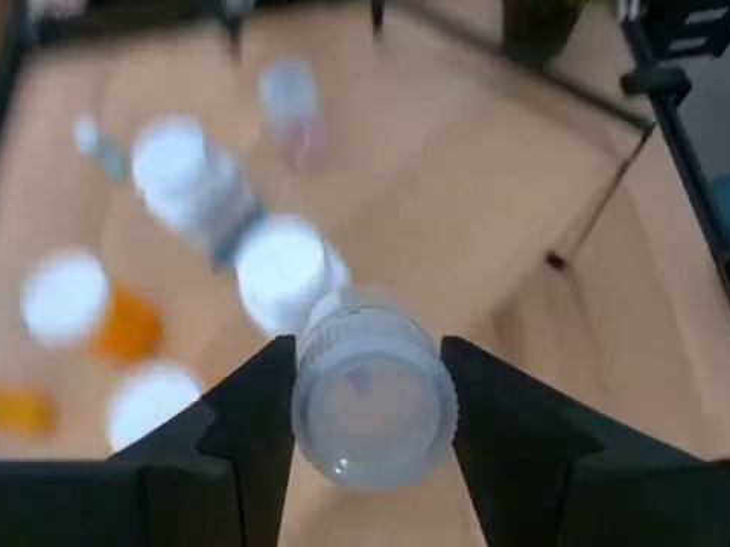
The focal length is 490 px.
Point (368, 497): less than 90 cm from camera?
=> yes
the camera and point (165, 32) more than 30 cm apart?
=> yes
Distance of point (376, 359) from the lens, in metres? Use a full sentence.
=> The z-distance from the camera to point (376, 359) is 0.091 m.
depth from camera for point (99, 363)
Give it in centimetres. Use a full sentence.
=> Relative to the camera, point (99, 363) sits at a depth of 28.7 cm.
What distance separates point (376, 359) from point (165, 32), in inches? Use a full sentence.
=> Between point (376, 359) and point (165, 32), the distance is 26.3 in.
